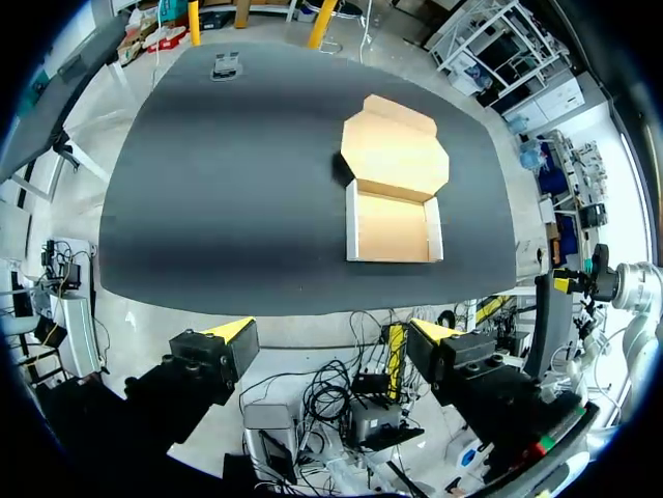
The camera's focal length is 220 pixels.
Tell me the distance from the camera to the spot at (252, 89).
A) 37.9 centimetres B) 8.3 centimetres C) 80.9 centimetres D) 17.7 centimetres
A)
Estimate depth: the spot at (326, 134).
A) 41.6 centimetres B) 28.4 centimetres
A)
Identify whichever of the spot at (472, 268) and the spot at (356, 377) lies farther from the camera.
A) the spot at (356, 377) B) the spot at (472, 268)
A)
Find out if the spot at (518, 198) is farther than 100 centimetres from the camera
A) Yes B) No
A)
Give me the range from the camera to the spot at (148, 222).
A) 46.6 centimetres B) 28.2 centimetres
B)
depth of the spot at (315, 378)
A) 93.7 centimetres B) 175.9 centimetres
A)
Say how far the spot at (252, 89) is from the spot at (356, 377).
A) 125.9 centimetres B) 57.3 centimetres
A)
